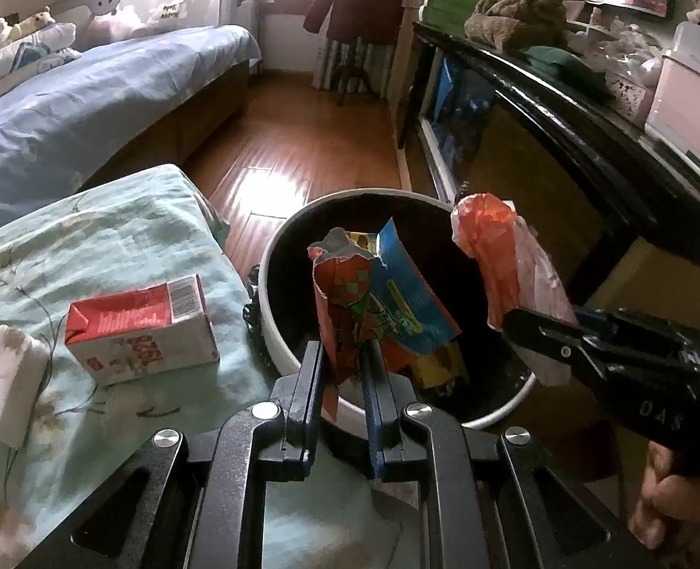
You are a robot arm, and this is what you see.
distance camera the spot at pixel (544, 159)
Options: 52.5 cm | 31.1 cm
31.1 cm
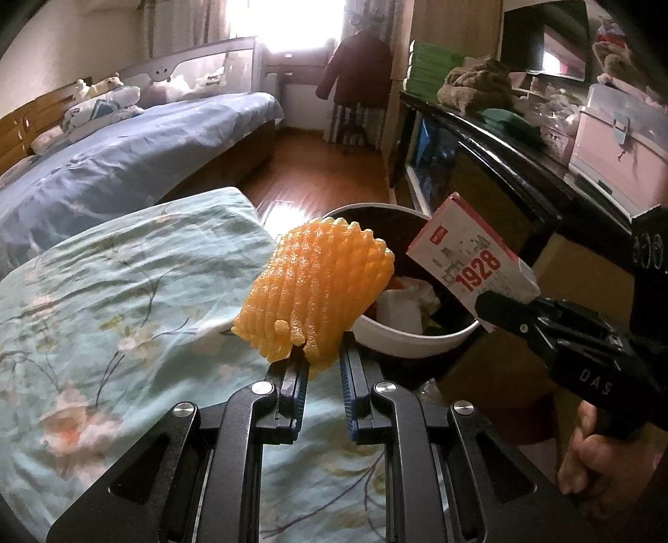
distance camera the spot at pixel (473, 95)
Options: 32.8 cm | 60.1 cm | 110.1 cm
60.1 cm
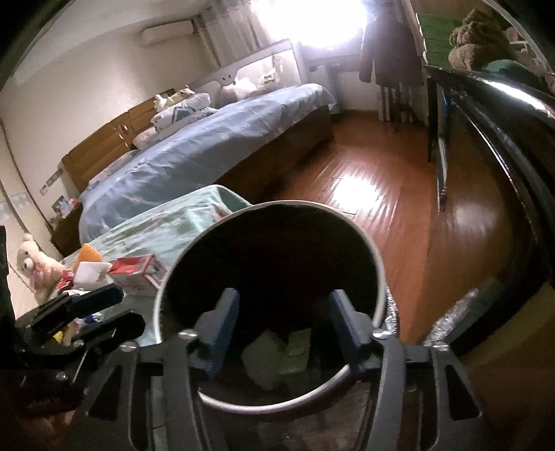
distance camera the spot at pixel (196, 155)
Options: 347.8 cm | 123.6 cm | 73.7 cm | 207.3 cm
73.7 cm
